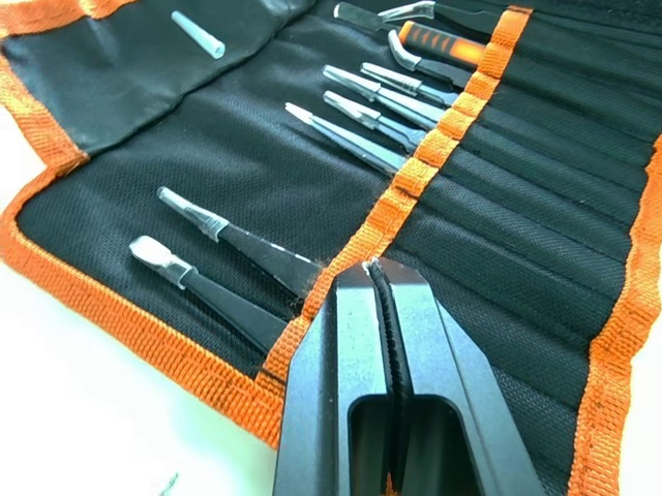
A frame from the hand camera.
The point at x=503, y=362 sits 101 mm from the camera.
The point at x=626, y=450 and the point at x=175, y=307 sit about 116 mm from each other.
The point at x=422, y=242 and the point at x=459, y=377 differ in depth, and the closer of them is the point at x=459, y=377.
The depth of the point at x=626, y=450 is 94 mm.
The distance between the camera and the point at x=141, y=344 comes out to 103 mm.
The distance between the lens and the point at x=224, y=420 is 96 mm.
